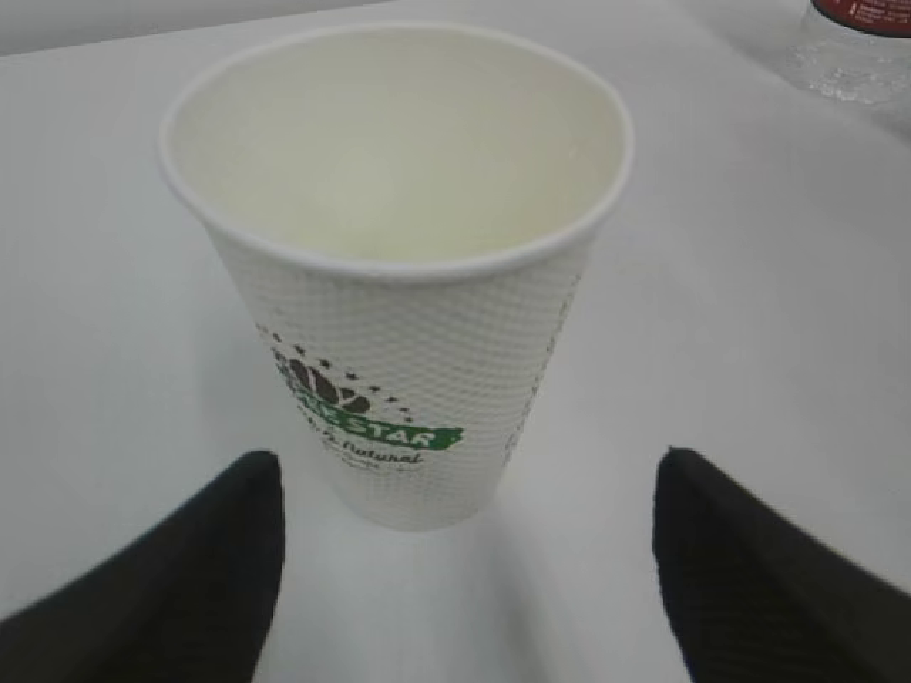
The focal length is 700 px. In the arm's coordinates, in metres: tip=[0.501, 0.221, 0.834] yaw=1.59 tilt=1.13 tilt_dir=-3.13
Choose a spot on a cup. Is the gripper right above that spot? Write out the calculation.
Cup: at (397, 269)
Spot straight below the gripper: (458, 665)
Offset right in the image ~ -0.013 m
Offset up in the image ~ 0.020 m
Image right, in the arm's axes = (cos(yaw), sin(yaw)) = (cos(1.59), sin(1.59)) = (-0.019, 1.000)
Image up, in the arm's axes = (-sin(yaw), cos(yaw)) = (-1.000, -0.019)
Move = offset right * image right + offset up * image up = -0.013 * (-0.019, 1.000) + 0.020 * (-1.000, -0.019) = (-0.020, -0.013) m
Goal = tip + move = (0.501, 0.221) + (-0.020, -0.013) = (0.481, 0.208) m
Length of the move = sqrt((-0.020)**2 + (-0.013)**2) = 0.024 m
Lined up (within 0.02 m)? 0.024 >= 0.02, so no
